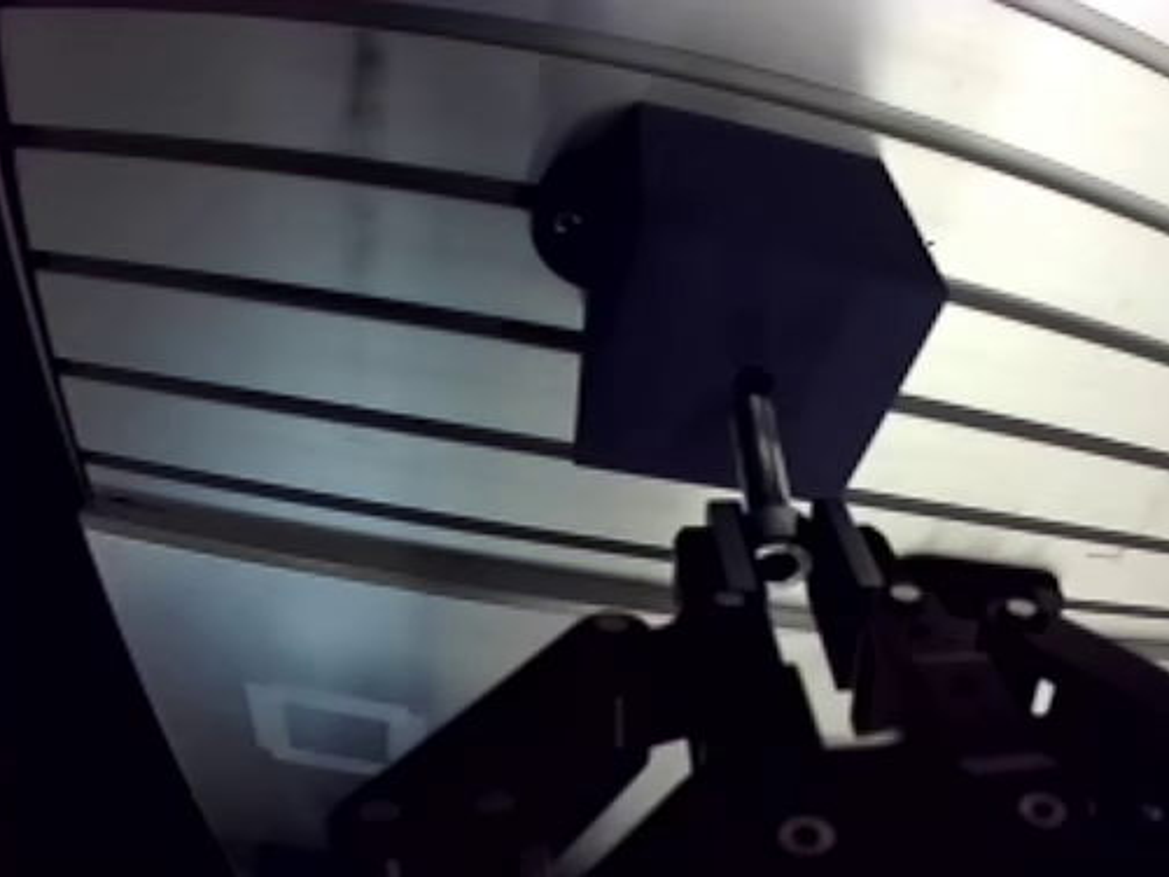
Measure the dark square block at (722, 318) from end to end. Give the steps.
True size ≈ 9.7 cm
Edge pixels: (690, 480), (760, 130)
Size in pixels = √((760 - 690)² + (480 - 130)²) = 357 px
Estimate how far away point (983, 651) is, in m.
0.114
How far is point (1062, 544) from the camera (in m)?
0.365
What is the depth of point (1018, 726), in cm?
9.7
